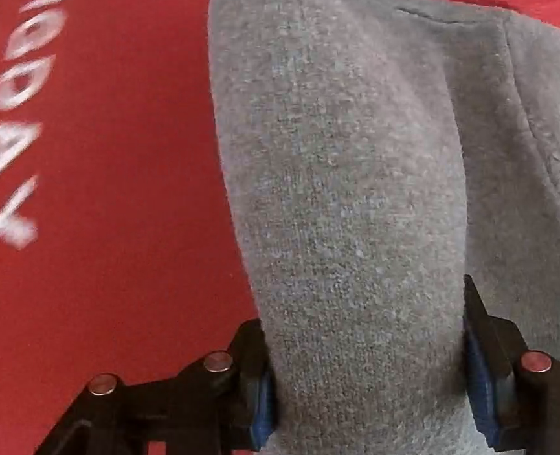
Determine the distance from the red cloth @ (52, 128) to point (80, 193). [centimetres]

About 4.6 centimetres.

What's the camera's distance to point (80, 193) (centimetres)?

About 21.5 centimetres.

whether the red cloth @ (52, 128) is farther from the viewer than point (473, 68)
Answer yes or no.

Yes.

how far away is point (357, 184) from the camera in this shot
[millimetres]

About 84 millimetres.

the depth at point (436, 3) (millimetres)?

About 142 millimetres.

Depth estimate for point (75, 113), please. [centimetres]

About 21.9 centimetres.

